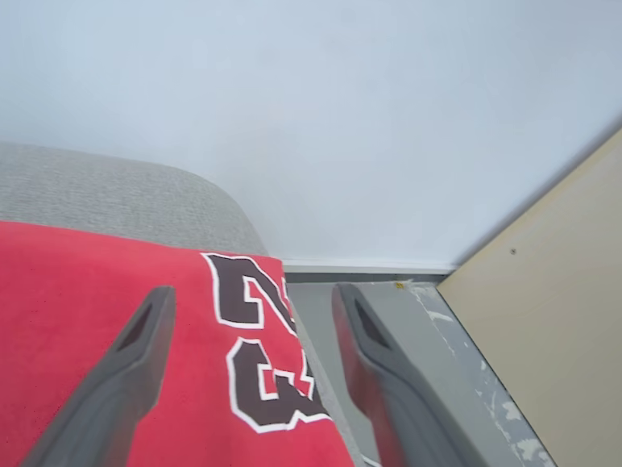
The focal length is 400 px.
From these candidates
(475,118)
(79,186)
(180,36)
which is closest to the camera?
(79,186)

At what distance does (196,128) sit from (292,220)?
0.697 ft

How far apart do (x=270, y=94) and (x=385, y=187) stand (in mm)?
249

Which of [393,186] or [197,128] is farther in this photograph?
[393,186]

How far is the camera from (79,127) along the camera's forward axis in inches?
15.51

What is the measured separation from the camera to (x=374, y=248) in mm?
744

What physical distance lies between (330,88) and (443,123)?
0.187 metres

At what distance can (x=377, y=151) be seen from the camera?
575 millimetres

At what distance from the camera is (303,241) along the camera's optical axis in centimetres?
65.3

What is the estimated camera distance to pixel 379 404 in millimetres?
75

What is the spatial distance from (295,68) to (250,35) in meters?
0.061

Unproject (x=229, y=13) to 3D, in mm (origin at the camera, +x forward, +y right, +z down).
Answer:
(387, -77, -203)

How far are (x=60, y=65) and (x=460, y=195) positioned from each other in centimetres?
60.7

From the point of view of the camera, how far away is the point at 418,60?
0.497 m

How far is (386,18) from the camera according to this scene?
448 mm

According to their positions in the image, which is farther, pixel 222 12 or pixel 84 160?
pixel 222 12

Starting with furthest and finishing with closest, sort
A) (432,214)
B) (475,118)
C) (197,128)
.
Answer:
1. (432,214)
2. (475,118)
3. (197,128)

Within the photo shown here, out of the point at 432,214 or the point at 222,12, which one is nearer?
the point at 222,12

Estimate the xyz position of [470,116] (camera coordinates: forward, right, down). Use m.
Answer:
(0.591, 0.217, -0.158)

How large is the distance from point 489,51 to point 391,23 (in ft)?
0.481

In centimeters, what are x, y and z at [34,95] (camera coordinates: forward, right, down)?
(35.9, -25.9, -13.1)

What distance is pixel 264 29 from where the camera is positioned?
1.342 ft

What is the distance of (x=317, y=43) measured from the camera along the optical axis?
0.438 meters
